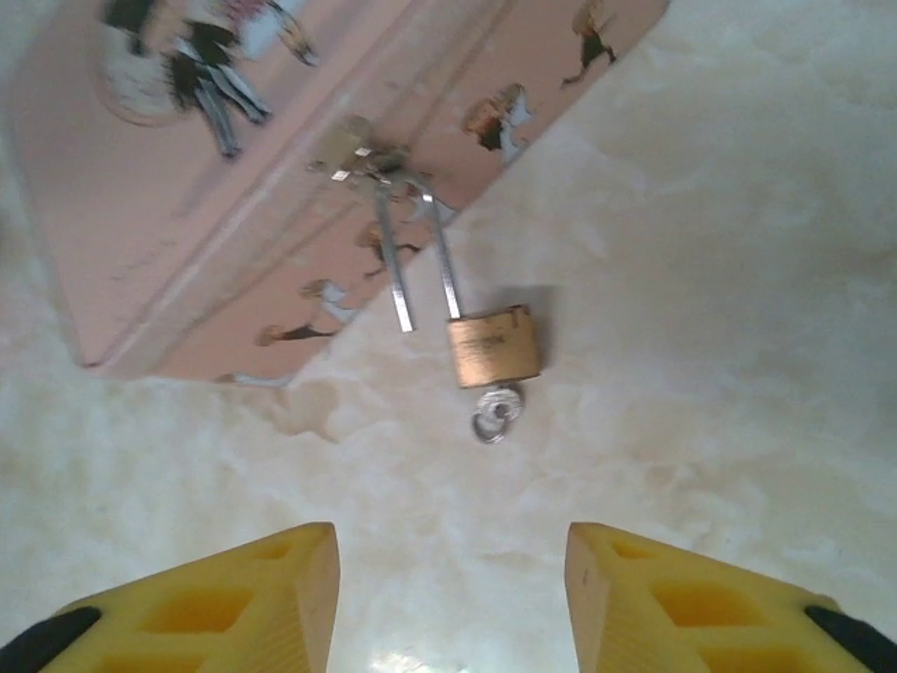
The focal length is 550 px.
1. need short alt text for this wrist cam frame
Open padlock hanging from a pink decorated box
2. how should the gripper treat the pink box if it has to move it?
gently, so it doesn't dent or scratch
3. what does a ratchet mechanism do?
allows motion in one direction only
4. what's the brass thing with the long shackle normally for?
locking things shut
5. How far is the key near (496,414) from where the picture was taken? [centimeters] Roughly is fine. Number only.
21
